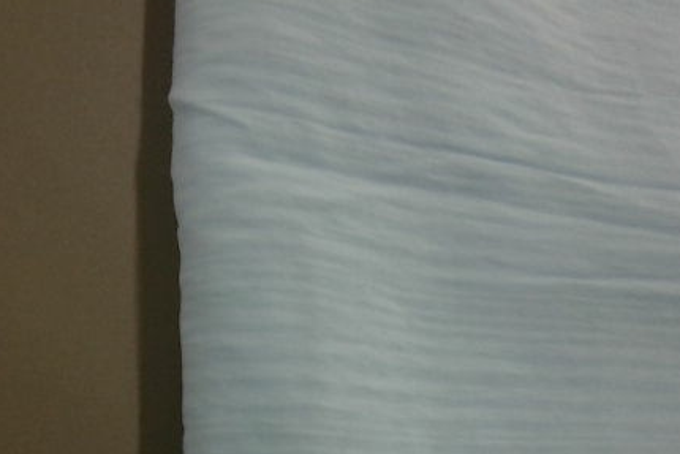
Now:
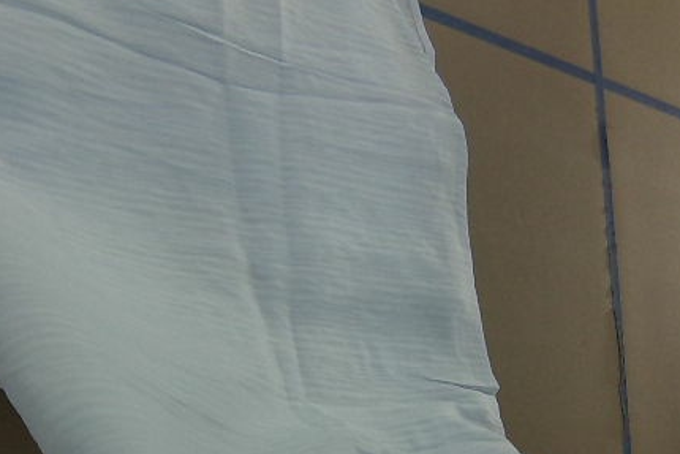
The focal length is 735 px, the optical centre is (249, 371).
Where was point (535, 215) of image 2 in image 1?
out of view
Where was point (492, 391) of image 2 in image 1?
out of view
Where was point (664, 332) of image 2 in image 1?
out of view
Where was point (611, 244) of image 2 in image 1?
out of view
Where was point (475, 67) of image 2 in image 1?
out of view
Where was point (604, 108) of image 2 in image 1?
out of view
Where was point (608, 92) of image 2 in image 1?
out of view
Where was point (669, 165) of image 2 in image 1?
out of view
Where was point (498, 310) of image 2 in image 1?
out of view
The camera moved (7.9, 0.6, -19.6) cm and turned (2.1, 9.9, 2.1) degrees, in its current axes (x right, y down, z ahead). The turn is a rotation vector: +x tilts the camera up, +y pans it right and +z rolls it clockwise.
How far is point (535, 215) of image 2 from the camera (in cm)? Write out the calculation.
In image 1: out of view, so can't triangulate
Depth ≈ 54.1 cm
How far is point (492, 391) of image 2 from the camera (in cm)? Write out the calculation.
In image 1: out of view, so can't triangulate
Depth ≈ 46.1 cm
